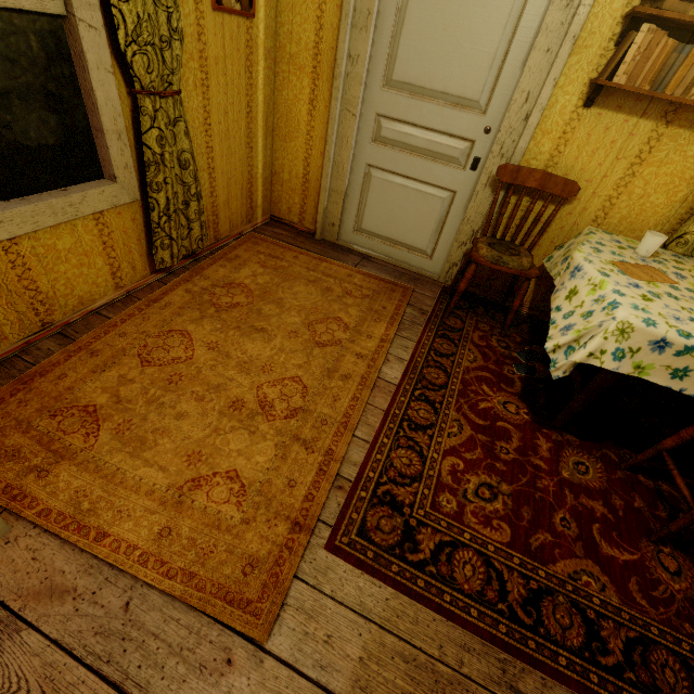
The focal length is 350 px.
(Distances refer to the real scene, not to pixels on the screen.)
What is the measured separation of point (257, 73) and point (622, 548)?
3.80 meters

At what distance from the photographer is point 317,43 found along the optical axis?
2627 mm

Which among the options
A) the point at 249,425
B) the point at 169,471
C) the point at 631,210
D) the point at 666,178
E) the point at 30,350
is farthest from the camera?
the point at 631,210

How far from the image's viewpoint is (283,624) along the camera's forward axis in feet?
4.02

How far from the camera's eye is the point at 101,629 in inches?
44.7

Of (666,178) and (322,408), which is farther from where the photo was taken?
(666,178)

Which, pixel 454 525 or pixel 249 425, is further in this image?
pixel 249 425

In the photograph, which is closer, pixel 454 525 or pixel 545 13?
pixel 454 525

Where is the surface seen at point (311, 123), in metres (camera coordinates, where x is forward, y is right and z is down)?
(2.96, -0.30, -1.91)

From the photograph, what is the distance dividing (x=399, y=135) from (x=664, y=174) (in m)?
1.83

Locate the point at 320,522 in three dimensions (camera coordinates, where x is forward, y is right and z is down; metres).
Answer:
(1.50, -0.11, 0.76)

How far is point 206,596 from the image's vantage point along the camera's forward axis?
1231 mm

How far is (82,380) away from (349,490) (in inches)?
58.3

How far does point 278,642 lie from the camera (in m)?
1.19

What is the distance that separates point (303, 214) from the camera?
348cm

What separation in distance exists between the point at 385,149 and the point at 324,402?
7.28 ft

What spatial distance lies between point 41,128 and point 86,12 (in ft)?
1.81

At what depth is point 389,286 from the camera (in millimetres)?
3045

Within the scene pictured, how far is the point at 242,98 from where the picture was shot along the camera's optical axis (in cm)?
264

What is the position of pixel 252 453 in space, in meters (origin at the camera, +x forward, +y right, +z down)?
(1.66, -0.45, 0.51)

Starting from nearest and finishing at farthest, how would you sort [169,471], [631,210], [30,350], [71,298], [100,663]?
[100,663]
[169,471]
[30,350]
[71,298]
[631,210]

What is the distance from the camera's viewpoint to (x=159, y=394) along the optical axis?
1.82 metres

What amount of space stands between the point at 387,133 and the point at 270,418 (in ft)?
8.02
